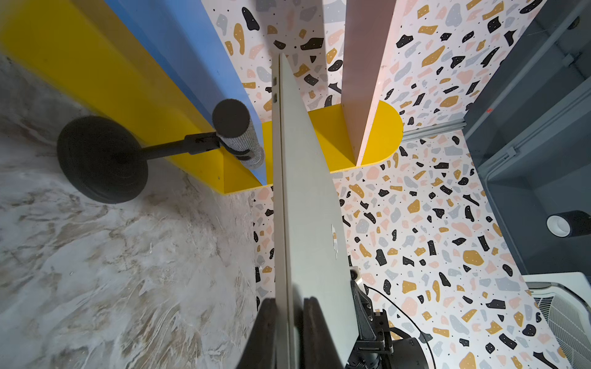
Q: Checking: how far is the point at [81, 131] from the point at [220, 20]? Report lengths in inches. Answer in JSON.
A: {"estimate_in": 14.0}
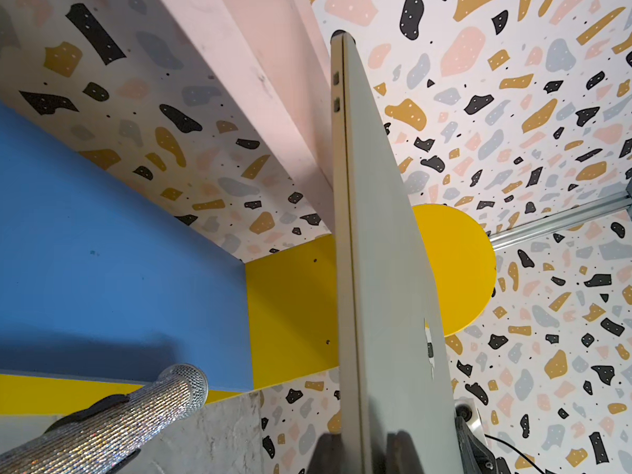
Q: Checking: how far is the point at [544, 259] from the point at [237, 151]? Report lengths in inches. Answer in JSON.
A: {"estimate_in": 27.4}
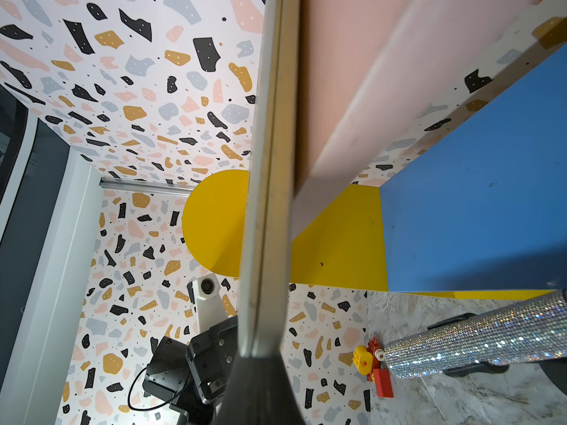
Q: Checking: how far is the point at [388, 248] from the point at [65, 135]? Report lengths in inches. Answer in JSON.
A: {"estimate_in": 32.0}
